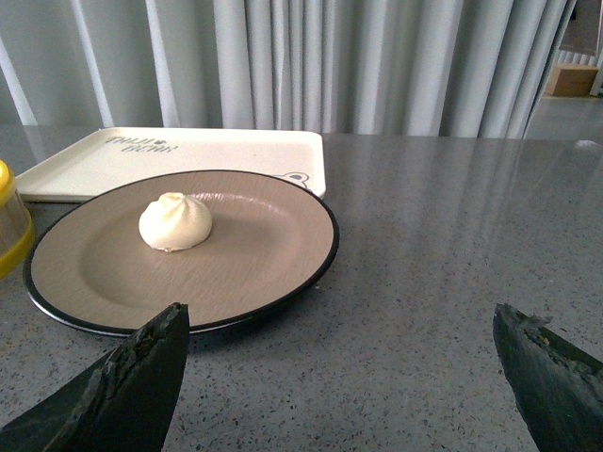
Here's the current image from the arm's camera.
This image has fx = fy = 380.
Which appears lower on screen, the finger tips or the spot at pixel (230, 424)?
The spot at pixel (230, 424).
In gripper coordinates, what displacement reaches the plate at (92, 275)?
Left 156 mm, down 89 mm, forward 135 mm.
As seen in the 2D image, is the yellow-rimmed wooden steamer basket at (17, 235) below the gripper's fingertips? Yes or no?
No.
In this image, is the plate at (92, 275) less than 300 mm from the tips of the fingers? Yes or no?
Yes.
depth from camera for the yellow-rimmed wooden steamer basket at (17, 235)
326 mm.
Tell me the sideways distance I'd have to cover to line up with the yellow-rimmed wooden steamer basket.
Left 259 mm.
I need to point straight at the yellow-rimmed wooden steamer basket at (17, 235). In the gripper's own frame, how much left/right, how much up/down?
Left 259 mm, down 98 mm.
